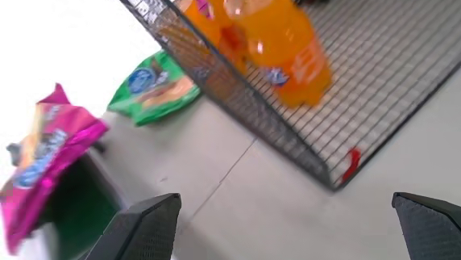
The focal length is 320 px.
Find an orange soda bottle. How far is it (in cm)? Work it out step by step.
Position in the image: (285, 48)
Edge pixels: (249, 52), (310, 23)
Span in pixels = sqrt((310 - 249)**2 + (52 - 23)**2) = 68 px
True span ~ 6.3 cm
Depth = focal length * true span / span in pixels = 320 * 6.3 / 68 = 29.6 cm
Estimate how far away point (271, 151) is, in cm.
32.7
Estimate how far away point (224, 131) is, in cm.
38.4
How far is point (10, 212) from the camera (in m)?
0.368
